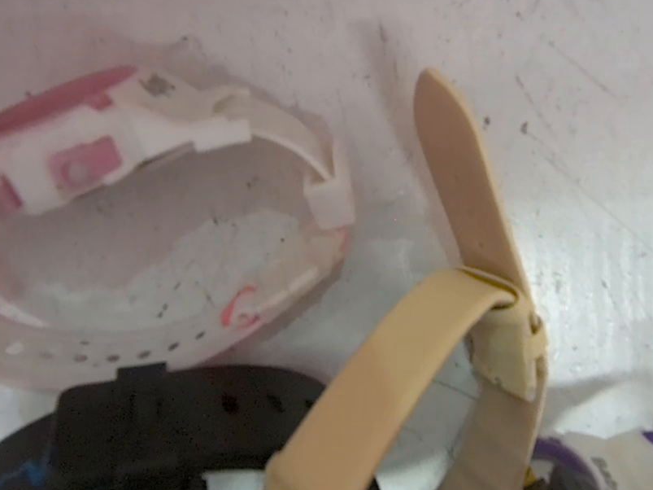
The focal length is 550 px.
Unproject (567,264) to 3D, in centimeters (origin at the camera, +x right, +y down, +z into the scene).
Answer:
(5.1, 0.4, 11.1)

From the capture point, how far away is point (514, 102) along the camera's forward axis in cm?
10.1

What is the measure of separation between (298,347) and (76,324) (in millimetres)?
43

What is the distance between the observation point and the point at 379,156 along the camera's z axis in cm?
10.4

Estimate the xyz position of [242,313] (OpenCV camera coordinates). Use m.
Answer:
(-0.015, 0.012, 0.105)

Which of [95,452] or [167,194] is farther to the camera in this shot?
[167,194]

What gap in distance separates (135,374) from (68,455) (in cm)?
1.3

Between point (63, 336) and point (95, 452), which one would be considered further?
point (63, 336)

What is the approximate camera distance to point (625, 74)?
0.100 m

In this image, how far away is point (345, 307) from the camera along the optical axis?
0.113 m

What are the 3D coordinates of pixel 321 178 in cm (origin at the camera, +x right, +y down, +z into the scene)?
(0.0, -1.1, 9.7)

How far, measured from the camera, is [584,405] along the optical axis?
0.121 m

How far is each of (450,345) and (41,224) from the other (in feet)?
0.252

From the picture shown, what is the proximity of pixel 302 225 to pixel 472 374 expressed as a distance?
0.047 meters

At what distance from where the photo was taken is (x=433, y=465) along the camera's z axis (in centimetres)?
12.4

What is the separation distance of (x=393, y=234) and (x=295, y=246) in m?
0.020

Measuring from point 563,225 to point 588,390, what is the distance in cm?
3.7

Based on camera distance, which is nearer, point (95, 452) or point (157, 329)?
point (95, 452)

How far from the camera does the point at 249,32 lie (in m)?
0.097

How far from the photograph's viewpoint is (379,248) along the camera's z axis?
0.360ft

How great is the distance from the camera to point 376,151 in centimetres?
10.4
